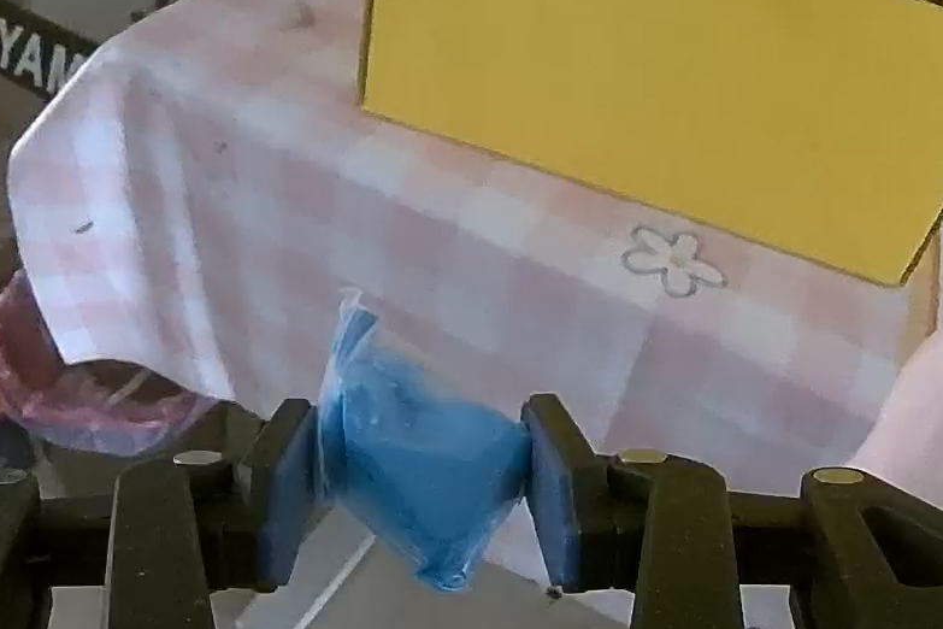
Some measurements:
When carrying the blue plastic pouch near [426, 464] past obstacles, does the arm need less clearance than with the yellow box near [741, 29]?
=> yes
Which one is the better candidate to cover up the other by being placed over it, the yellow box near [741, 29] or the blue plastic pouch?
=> the yellow box
